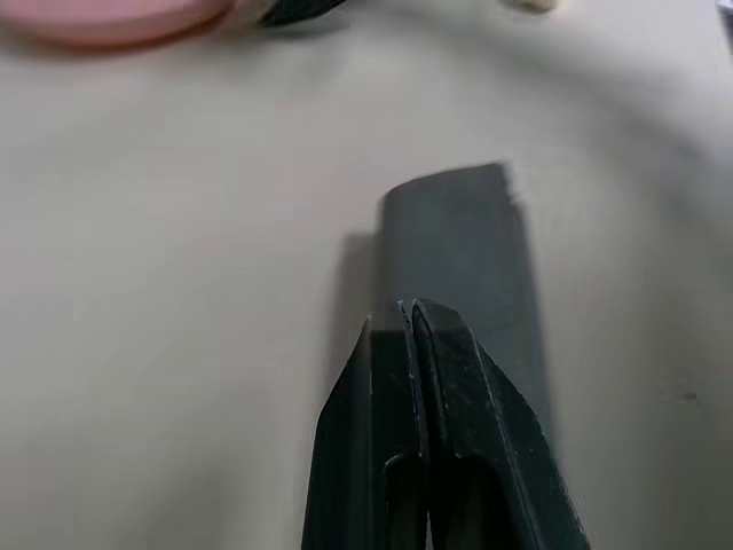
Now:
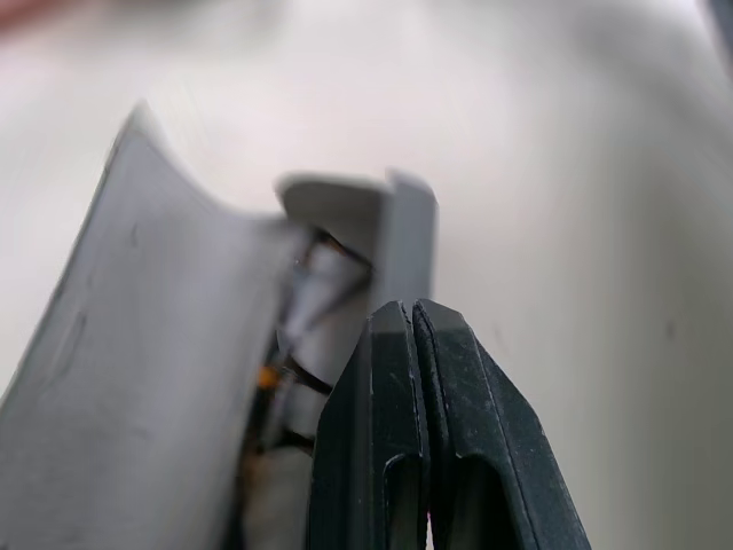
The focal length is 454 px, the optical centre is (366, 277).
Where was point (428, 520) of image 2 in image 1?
on the gripper
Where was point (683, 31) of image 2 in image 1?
[728, 121]
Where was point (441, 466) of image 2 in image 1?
on the gripper
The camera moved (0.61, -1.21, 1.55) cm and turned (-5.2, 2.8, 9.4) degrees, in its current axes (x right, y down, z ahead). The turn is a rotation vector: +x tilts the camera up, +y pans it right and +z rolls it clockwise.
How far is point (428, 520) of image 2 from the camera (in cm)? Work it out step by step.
In image 1: it moves with the camera, so can't triangulate
Depth by eye ≈ 6.4 cm
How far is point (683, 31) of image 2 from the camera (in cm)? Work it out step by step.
In image 1: (728, 121)
Lens distortion: small
With the camera's turn undone = (728, 121) rotated by (5.2, -2.8, -9.4) degrees = (674, 24)
Parallax in x = 674 − 683 = -9 px, too small to triangulate
Depth by eye ≈ 24.8 cm
